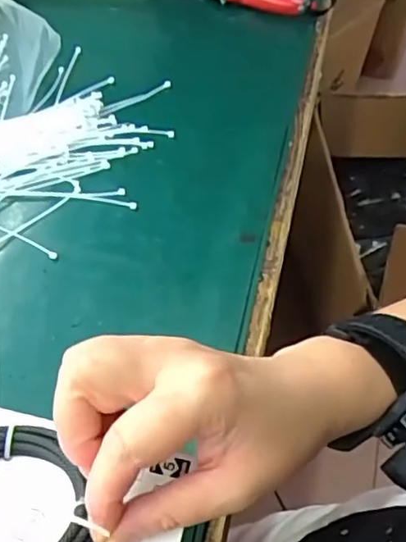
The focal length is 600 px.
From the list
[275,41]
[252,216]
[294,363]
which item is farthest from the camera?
[275,41]

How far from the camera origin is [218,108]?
544mm

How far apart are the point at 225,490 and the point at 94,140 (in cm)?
34.1

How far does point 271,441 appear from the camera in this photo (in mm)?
236

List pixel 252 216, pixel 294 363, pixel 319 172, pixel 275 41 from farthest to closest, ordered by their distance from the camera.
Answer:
1. pixel 319 172
2. pixel 275 41
3. pixel 252 216
4. pixel 294 363

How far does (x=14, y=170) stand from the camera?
0.469 m

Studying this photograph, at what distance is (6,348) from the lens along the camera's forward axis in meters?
0.367

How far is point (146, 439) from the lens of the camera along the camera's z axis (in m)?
0.211

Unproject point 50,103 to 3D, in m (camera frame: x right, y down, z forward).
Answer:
(-0.134, -0.145, 0.531)

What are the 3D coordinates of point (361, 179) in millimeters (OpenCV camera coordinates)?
(347, -198, 1381)

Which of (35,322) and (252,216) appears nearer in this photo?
(35,322)

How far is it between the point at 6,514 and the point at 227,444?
0.101 metres

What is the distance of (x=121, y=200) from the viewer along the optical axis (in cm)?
45.4

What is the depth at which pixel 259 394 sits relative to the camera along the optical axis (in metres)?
0.235

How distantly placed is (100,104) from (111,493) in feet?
1.244

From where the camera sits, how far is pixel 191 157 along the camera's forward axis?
49.6 cm

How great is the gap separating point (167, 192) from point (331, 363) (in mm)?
226

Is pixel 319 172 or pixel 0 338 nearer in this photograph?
pixel 0 338

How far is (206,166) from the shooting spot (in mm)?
490

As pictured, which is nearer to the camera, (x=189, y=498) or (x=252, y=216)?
(x=189, y=498)

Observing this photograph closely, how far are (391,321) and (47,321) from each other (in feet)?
0.693

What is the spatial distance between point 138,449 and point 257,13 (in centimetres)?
53.5

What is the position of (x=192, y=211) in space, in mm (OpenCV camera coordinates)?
(-9, -43, 451)
